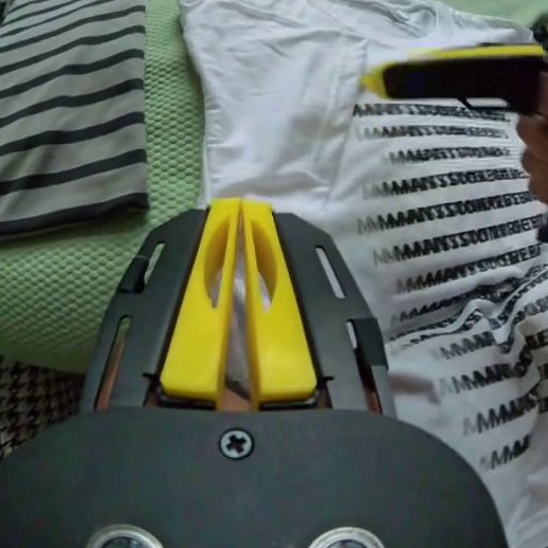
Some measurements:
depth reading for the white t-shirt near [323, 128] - 243 millimeters
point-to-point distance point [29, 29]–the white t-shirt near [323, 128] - 384 millimeters
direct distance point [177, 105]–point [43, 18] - 259 millimeters
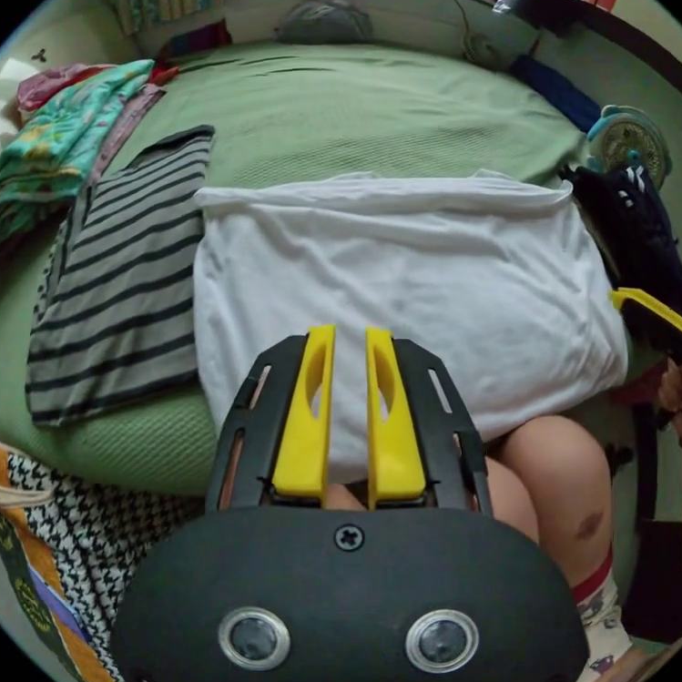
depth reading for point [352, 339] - 268 millimeters
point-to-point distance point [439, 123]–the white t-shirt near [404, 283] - 441 millimeters
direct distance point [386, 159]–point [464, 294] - 254 millimeters
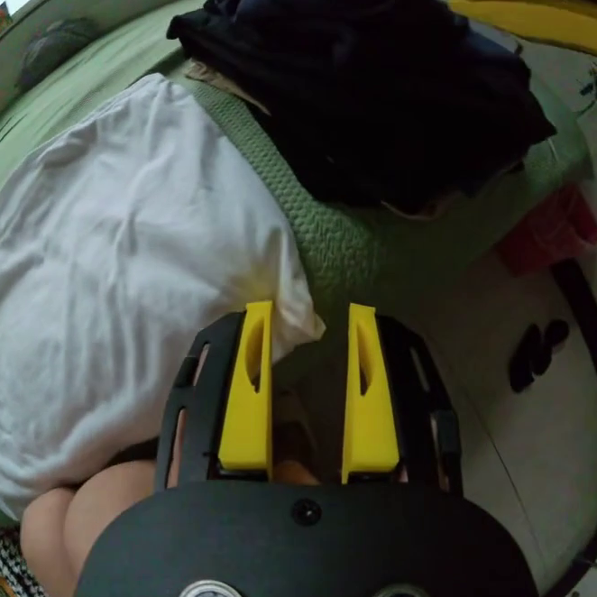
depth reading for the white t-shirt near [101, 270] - 183 millimeters
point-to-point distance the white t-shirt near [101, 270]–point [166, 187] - 91 millimeters
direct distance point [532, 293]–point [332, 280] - 1017 millimeters
